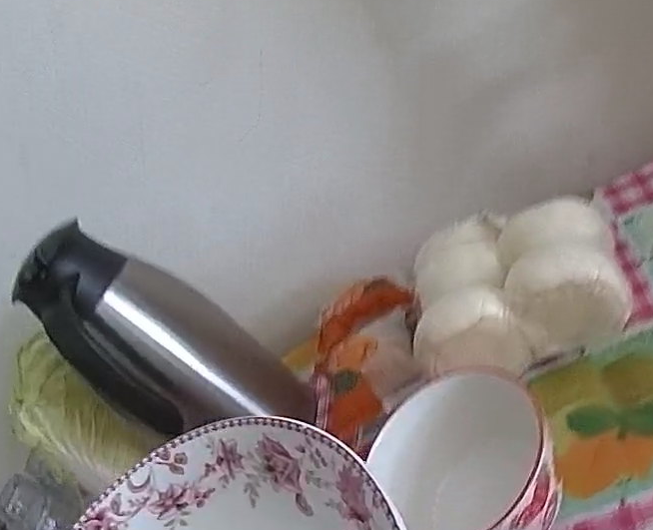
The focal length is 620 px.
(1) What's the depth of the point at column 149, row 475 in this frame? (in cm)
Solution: 19.5 cm
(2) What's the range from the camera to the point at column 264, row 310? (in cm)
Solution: 65.5 cm
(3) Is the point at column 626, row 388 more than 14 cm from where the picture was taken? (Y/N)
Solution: Y
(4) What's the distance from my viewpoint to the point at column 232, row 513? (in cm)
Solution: 17.8 cm
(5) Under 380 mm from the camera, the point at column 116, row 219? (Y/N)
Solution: N
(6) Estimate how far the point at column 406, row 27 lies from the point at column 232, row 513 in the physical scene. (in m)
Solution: 0.430 m
